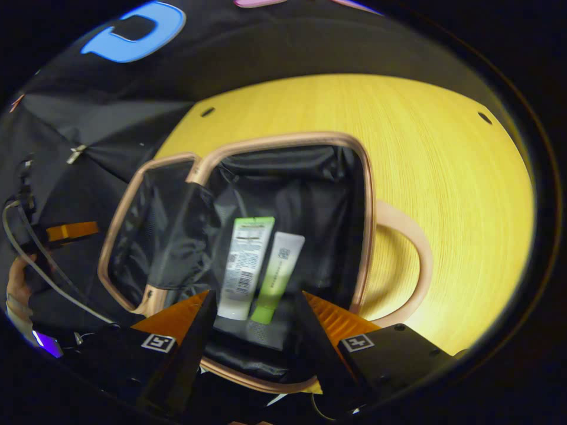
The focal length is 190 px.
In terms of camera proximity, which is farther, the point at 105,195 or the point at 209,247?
the point at 105,195

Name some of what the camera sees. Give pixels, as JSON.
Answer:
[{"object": "counter", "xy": [450, 177]}]

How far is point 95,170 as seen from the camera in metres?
0.377

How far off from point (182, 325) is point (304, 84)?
64.1 cm

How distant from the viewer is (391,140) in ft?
1.090

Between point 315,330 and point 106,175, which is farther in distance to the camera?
point 106,175

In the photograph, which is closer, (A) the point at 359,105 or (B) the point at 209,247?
(B) the point at 209,247

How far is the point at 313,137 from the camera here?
22.4cm

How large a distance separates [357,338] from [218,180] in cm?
29.1

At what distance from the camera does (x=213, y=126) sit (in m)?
0.474

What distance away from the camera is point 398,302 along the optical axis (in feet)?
0.736

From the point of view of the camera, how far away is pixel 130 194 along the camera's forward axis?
0.310m

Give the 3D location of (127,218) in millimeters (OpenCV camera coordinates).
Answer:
(-325, 13, 298)

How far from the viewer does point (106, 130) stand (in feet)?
1.290

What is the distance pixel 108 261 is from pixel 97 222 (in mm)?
526

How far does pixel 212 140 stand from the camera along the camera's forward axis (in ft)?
1.474

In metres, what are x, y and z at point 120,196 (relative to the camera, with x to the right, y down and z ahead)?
(-0.619, -0.079, 0.524)

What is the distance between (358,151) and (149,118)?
0.737 metres
